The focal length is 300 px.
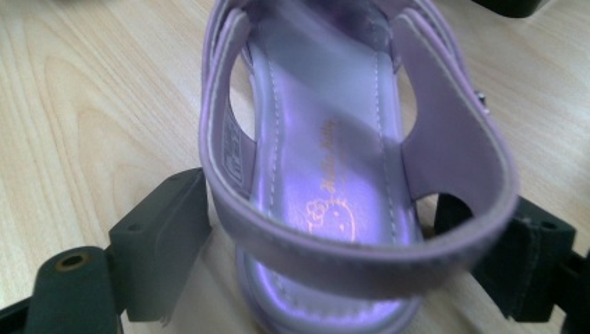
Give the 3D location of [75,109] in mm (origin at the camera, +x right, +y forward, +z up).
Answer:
(-96, 132, 25)

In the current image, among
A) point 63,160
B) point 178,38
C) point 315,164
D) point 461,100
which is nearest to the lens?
point 461,100

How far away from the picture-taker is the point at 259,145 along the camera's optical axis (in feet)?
0.33

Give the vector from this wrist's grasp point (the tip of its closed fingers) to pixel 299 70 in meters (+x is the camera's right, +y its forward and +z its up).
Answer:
(-0.007, 0.001, 0.043)

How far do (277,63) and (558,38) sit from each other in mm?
142

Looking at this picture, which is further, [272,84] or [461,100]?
[272,84]

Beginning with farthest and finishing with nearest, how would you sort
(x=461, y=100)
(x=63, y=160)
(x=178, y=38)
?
1. (x=178, y=38)
2. (x=63, y=160)
3. (x=461, y=100)

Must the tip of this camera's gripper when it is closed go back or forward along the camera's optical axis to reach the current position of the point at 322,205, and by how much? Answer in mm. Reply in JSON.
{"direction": "back", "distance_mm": 23}

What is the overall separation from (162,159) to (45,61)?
0.09 meters

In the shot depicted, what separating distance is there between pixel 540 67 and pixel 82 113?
207mm

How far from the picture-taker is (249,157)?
0.09 m

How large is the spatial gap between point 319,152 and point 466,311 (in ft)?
0.22

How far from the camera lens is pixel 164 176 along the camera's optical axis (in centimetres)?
11.5

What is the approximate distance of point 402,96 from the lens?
0.12m

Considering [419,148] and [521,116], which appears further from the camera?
[521,116]

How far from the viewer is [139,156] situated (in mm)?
119

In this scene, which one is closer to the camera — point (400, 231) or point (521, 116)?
point (400, 231)

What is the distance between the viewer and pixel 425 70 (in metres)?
0.07

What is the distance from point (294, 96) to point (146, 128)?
0.07 metres

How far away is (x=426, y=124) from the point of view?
0.08m

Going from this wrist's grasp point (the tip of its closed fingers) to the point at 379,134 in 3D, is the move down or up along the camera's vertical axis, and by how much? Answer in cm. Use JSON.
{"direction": "up", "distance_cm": 1.7}

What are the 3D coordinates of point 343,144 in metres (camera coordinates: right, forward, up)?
(0.016, 0.098, 0.007)

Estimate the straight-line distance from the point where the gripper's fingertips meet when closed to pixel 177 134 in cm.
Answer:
6.2

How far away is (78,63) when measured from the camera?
14.6 centimetres

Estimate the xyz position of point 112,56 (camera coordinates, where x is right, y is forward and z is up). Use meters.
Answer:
(-0.090, 0.148, 0.054)

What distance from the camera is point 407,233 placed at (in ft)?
0.28

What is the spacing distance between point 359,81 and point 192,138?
0.07 meters
